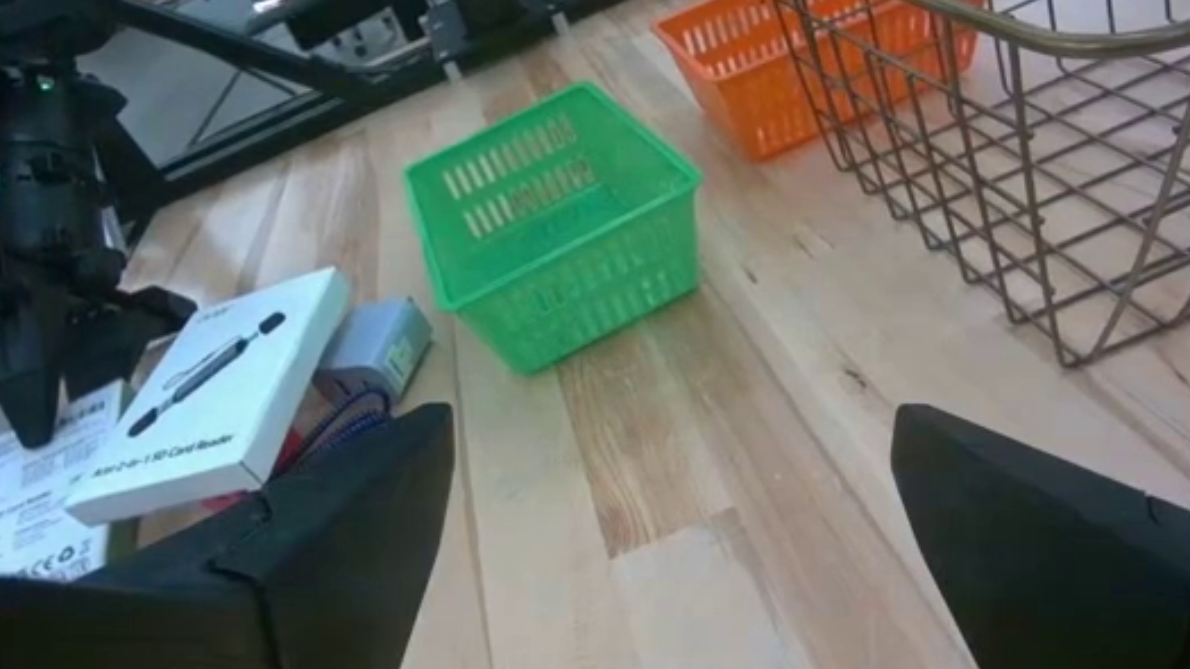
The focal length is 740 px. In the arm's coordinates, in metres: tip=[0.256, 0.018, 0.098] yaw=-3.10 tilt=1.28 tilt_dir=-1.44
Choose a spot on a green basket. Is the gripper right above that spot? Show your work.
Green basket: at (554, 198)
Spot straight below the gripper: below the image
Gap right in the image ≈ -0.077 m
Gap up in the image ≈ 0.290 m
Image right, in the arm's axes = (cos(yaw), sin(yaw)) = (cos(-3.10), sin(-3.10)) = (-0.999, -0.042)
Image up, in the arm's axes = (-sin(yaw), cos(yaw)) = (0.042, -0.999)
Move = gap right · image right + gap up · image up = -0.077 · (-0.999, -0.042) + 0.290 · (0.042, -0.999) = (0.089, -0.286) m
New position = tip + move = (0.256, 0.018) + (0.089, -0.286) = (0.345, -0.268) m
Distance to move = √(0.089² + (-0.286)²) = 0.300 m
Lined up (within 0.02 m)? 0.300 ≥ 0.02, so no
